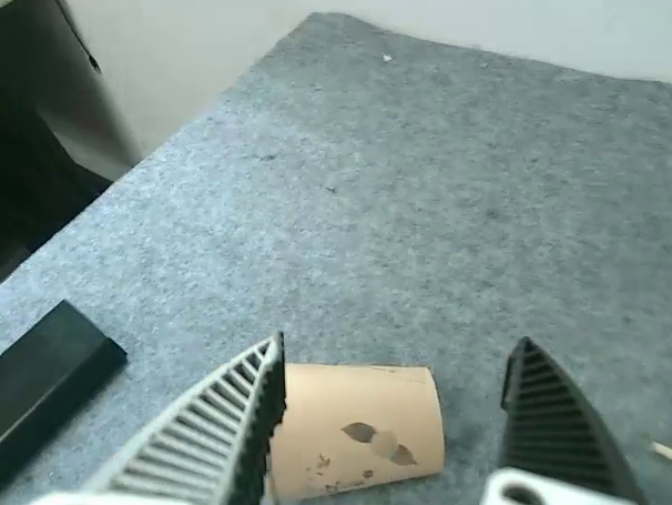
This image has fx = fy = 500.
> What's the z-distance of point (x=325, y=111) from the camera?
46 cm
> What's the z-distance of point (x=526, y=137) from the camera?
40 cm
> What's the z-distance of point (x=508, y=118) from the camera?
42 cm
> What's the z-distance of point (x=549, y=309) from the camera?
31 cm
> What's the z-distance of point (x=349, y=162) from the camera?
41 cm
> What's the z-distance of point (x=224, y=262) from the camera?
37 cm
> What distance separates point (x=335, y=122) from the camera?
45 cm
> Find the distance between point (x=335, y=122) and point (x=325, y=111).
2 cm
